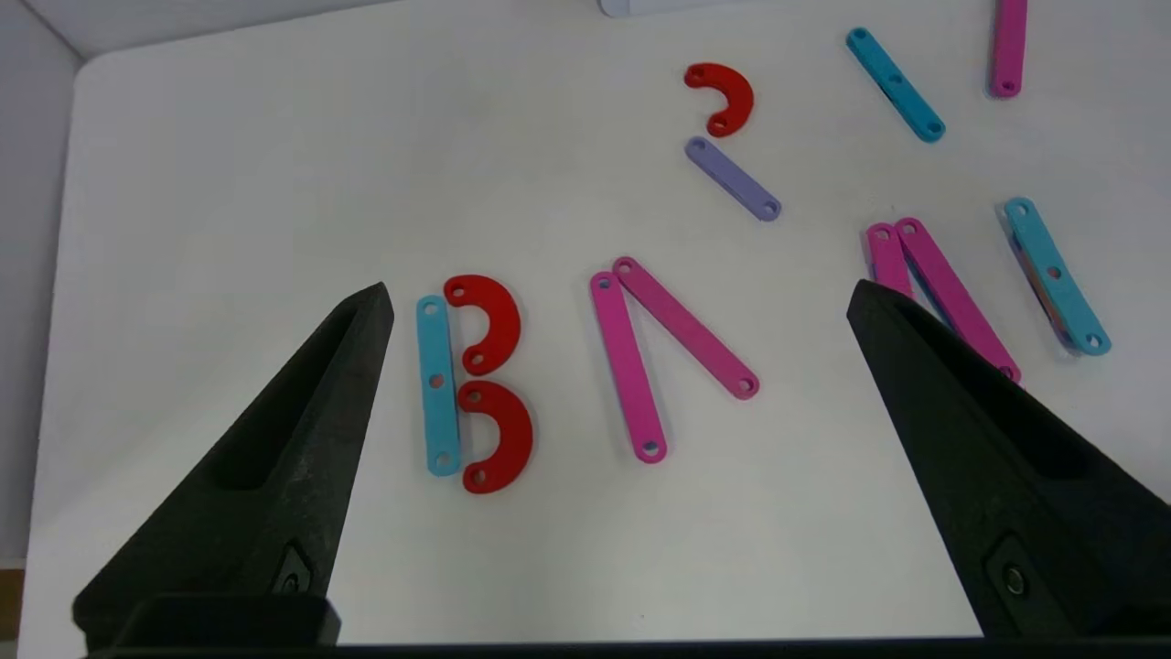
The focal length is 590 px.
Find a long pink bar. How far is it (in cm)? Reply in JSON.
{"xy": [884, 243], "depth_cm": 40.1}
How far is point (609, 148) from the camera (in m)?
0.450
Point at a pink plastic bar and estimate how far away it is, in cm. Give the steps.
Location: (692, 335)
Opposite edges: (617, 259), (754, 395)
Span in the image = sqrt((754 - 617)**2 + (395 - 259)**2) = 193 px
Physical span ~ 12.8 cm
Distance from the camera = focal length * physical span / span in the image = 590 * 12.8 / 193 = 39.1 cm
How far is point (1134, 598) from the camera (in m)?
0.063
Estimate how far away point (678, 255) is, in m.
0.415
